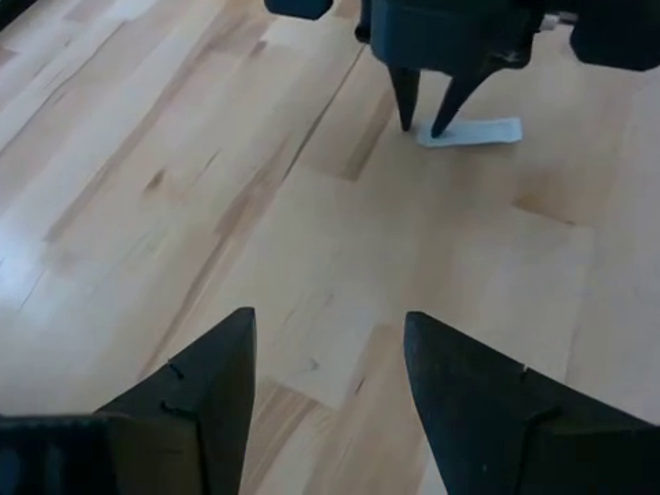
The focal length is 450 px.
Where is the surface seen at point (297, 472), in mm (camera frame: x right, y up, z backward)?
(-15, -100, -195)

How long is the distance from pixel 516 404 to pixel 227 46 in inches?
14.53

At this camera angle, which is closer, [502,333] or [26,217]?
[502,333]

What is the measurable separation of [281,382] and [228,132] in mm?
181

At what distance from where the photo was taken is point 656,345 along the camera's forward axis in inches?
8.34

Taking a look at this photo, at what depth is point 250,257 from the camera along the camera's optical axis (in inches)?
10.02

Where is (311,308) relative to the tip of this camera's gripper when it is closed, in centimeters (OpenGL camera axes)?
(-1.1, -1.2, -12.6)

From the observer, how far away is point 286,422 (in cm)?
20.7

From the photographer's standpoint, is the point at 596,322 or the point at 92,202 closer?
the point at 596,322

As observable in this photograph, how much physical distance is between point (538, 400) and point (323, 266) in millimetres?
185

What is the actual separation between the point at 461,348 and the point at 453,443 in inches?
0.68

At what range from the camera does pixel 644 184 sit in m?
0.257

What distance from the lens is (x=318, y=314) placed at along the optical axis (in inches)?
9.18

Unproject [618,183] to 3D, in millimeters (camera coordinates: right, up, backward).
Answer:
(159, 35, -259)

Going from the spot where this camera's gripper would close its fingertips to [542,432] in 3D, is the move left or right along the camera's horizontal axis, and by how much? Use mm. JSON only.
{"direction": "right", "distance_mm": 26}

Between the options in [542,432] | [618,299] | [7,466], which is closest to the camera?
[7,466]

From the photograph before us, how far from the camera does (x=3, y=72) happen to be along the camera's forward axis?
1.240ft

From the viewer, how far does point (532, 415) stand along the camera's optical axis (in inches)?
2.47

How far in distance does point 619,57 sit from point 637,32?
1.0cm

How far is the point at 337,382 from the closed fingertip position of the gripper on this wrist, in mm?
114

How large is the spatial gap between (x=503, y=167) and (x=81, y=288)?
26.1 centimetres

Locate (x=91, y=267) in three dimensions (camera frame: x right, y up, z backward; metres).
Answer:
(-0.146, -0.012, -0.261)

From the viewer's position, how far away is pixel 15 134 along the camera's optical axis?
33.3 cm

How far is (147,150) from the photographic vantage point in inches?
12.14

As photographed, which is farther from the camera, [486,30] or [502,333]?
[502,333]

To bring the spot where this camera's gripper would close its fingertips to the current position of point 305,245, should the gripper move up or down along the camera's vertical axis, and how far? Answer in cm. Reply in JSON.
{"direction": "up", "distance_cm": 2.1}

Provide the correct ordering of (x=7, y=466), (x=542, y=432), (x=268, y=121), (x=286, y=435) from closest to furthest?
(x=7, y=466) → (x=542, y=432) → (x=286, y=435) → (x=268, y=121)
